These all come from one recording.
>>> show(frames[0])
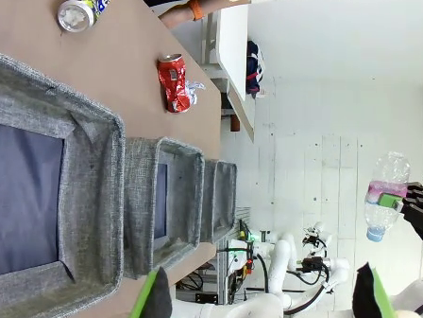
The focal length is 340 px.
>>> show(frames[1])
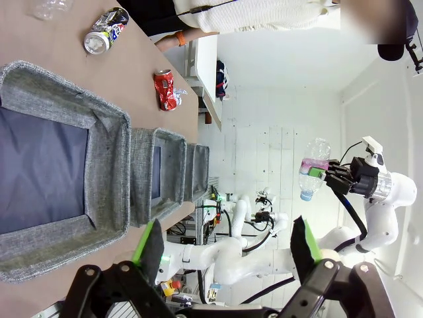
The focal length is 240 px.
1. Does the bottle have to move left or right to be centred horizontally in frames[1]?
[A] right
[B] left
B
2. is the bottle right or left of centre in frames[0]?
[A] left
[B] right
B
